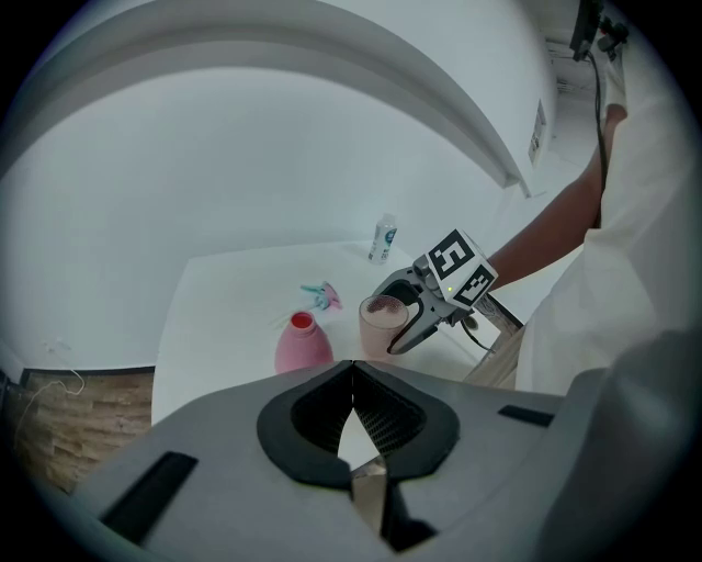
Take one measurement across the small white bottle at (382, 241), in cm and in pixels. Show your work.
Actual size ≈ 17.0 cm
Endpoints: (377, 264), (390, 214)
Apparent size = sqrt((390 - 377)^2 + (264 - 214)^2) = 52 px
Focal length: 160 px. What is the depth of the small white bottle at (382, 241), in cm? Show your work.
Distance = focal length * actual size / apparent size = 160 * 17.0 / 52 = 52.3 cm
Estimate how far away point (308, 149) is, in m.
0.445
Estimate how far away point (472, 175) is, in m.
0.846
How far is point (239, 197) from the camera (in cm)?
43.2
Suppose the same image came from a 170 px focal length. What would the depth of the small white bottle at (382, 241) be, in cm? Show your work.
Distance = focal length * actual size / apparent size = 170 * 17.0 / 52 = 55.6 cm
